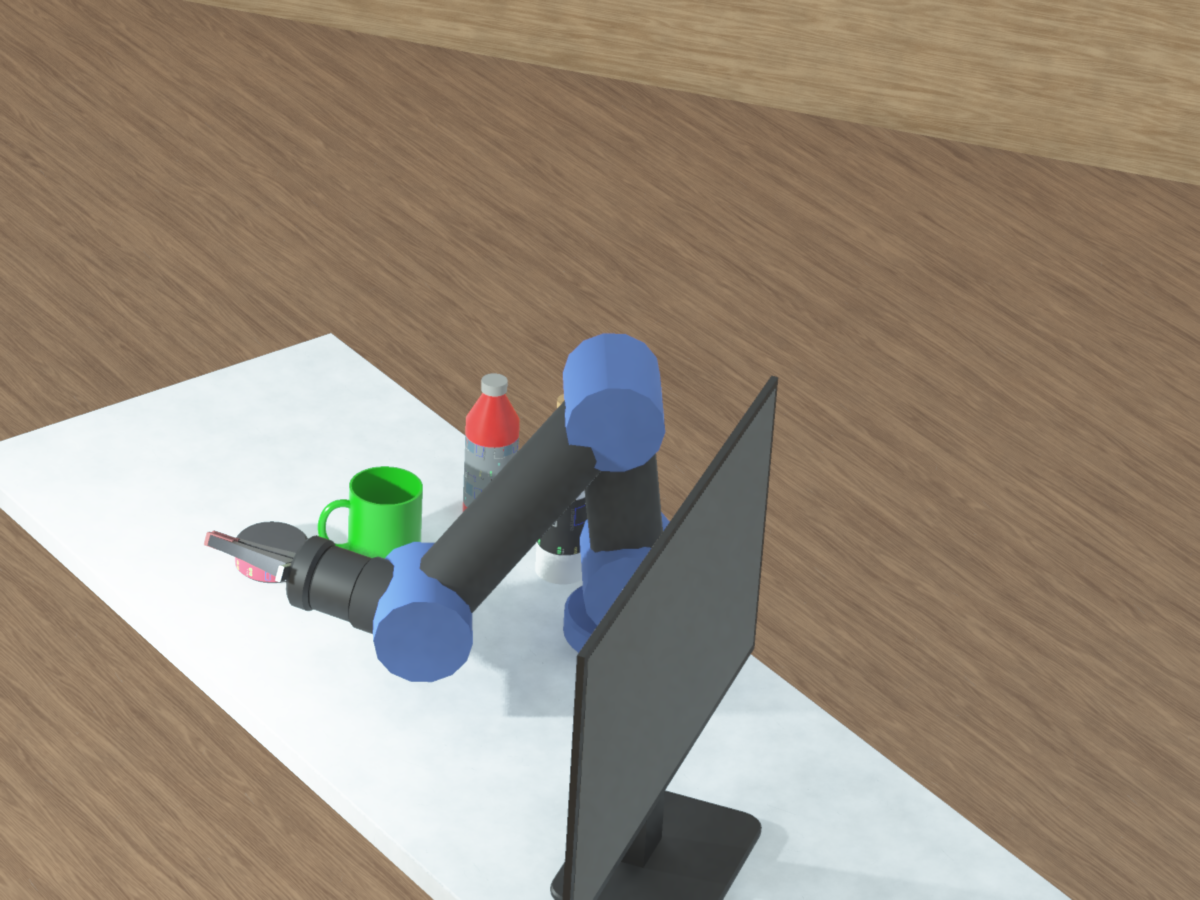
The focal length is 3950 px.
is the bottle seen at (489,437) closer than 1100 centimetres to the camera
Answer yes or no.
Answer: Yes
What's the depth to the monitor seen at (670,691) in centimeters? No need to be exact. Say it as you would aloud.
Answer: Four hundred centimetres
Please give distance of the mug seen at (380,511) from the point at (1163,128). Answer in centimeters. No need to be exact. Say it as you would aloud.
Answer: Two hundred eighty-four centimetres
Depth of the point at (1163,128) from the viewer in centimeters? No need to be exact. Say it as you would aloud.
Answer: Six hundred ninety-seven centimetres
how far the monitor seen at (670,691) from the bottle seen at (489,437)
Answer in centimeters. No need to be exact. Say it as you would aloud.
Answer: Sixty-eight centimetres
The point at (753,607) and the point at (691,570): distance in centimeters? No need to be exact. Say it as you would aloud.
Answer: Thirty centimetres
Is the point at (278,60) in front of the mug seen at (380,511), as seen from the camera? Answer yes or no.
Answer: No
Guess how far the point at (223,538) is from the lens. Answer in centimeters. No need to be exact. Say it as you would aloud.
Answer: Four hundred thirty-eight centimetres
